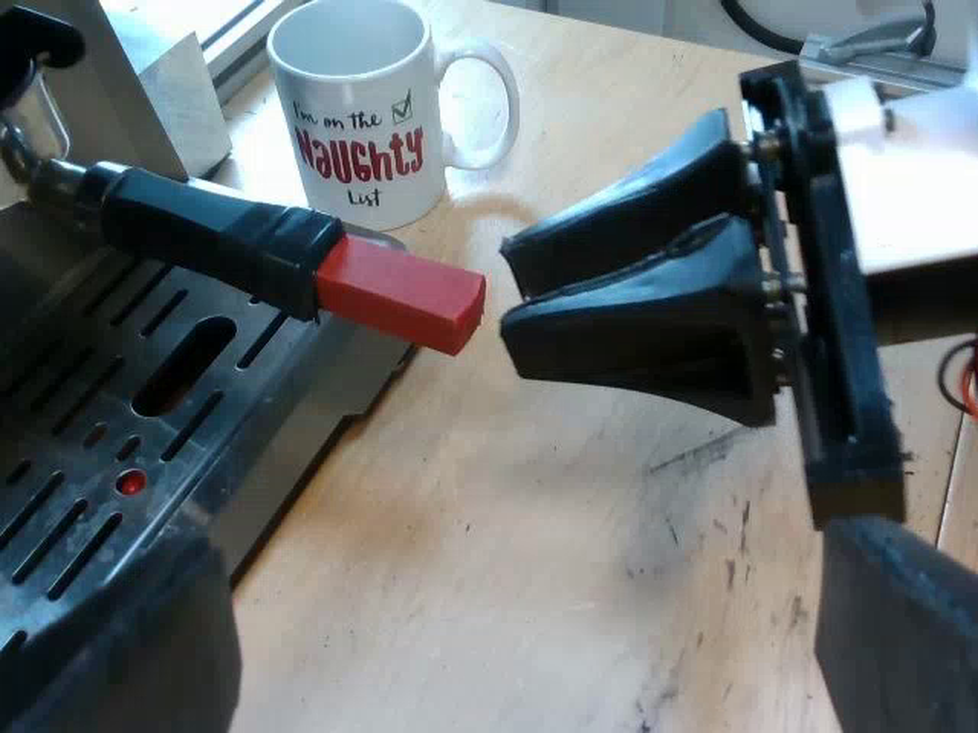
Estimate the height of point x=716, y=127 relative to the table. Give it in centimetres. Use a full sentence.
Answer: Point x=716, y=127 is 18.3 centimeters above the table.
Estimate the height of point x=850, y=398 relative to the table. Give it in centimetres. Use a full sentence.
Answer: Relative to the table, the height of point x=850, y=398 is 18.1 centimeters.
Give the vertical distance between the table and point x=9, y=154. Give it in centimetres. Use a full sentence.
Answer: Measured up from the table, point x=9, y=154 is at 16.8 centimeters.
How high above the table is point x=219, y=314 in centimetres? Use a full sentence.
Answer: Relative to the table, the height of point x=219, y=314 is 5.7 centimeters.
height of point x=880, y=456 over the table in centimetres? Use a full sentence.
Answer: Relative to the table, the height of point x=880, y=456 is 18.1 centimeters.
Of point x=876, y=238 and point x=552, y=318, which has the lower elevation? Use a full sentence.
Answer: The one that's lower is point x=552, y=318.
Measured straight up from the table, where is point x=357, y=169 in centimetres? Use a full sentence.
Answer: Relative to the table, the height of point x=357, y=169 is 4.2 centimeters.
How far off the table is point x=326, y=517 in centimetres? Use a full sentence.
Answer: Relative to the table, the height of point x=326, y=517 is 0.0 centimeters.
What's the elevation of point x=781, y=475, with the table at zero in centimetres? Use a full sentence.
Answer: Point x=781, y=475 is 0.0 centimeters above the table.
